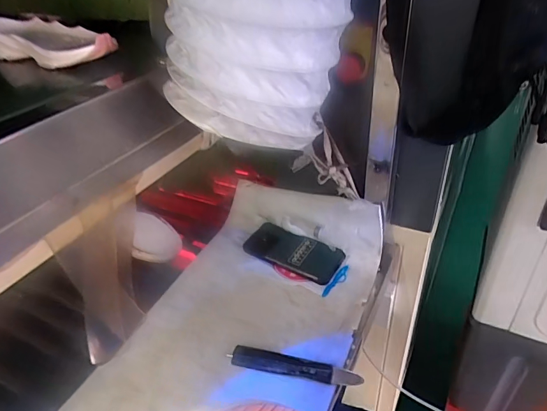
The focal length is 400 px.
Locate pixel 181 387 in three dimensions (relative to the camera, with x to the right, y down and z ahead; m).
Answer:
(-0.117, 0.232, 0.515)

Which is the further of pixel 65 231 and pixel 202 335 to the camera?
pixel 202 335

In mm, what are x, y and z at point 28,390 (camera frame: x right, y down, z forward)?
(-357, 270, 589)

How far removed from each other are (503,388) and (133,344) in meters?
0.86

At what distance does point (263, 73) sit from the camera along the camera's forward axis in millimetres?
440

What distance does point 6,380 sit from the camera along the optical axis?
0.58 meters

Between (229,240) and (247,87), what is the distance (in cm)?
34.5

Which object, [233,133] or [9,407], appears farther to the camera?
[9,407]

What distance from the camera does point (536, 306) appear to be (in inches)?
30.57

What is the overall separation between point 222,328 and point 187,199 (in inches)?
15.11

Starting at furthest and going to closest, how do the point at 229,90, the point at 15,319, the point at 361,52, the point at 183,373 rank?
the point at 15,319
the point at 361,52
the point at 183,373
the point at 229,90

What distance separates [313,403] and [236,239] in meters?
0.32

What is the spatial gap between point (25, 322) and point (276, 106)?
21.15 inches

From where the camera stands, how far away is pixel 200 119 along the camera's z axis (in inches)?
19.03

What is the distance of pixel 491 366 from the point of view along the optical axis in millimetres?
931

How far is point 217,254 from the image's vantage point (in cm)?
70.4

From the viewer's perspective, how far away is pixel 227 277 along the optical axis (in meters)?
0.67

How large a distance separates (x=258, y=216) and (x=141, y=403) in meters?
0.38

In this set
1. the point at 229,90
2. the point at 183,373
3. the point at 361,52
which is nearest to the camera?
the point at 229,90

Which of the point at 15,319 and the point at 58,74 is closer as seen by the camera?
the point at 58,74

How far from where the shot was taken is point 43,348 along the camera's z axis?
0.65 metres

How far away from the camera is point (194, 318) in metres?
0.59

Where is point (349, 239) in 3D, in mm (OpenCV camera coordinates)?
(127, 56, 675)
